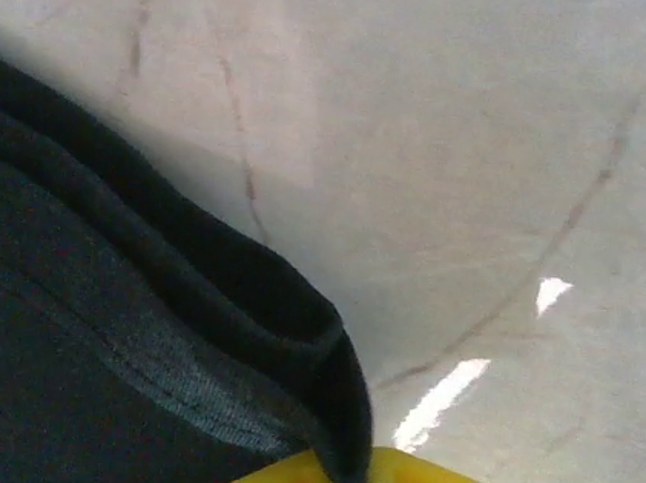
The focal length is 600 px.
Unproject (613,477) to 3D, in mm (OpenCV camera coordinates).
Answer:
(52, 42, 104)

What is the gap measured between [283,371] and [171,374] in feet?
0.065

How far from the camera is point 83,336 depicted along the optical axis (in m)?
0.105

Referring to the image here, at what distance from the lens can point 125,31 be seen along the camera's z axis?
0.088 meters

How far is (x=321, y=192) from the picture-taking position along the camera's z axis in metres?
0.093

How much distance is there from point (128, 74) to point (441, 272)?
2.22 inches

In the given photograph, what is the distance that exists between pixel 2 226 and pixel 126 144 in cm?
2.6

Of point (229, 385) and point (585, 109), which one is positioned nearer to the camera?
point (585, 109)

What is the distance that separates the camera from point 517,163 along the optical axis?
0.084 m

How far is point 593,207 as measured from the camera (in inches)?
3.33

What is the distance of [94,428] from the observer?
11.3 cm

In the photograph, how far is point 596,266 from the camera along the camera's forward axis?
3.47 inches

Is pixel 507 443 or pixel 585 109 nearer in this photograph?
pixel 585 109

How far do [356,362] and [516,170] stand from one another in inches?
1.56

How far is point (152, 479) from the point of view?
0.115m

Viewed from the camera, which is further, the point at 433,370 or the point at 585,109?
the point at 433,370

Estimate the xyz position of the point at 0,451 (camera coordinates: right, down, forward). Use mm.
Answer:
(-65, 42, 121)

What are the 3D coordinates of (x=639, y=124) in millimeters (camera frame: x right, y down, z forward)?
(42, -15, 78)

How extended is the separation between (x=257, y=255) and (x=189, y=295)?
1.3 cm

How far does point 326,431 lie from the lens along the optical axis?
9.1cm

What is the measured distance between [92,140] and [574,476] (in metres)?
0.101
